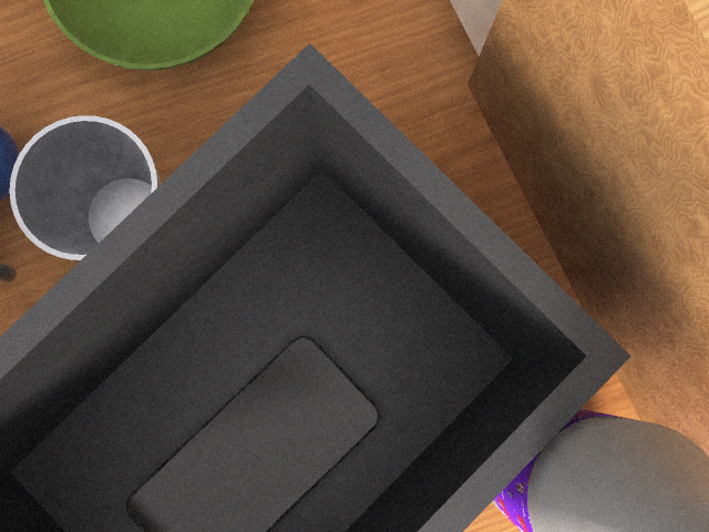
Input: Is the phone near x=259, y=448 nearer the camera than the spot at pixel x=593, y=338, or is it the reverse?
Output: The spot at pixel x=593, y=338
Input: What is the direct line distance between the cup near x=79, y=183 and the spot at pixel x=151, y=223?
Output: About 16.9 cm
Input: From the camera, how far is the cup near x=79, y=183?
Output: About 51.7 cm
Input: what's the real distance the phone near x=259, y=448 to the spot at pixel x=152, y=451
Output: About 6.8 cm
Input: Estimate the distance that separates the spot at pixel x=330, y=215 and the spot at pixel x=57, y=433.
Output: About 22.0 cm
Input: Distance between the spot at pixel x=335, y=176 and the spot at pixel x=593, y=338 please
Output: About 21.6 cm
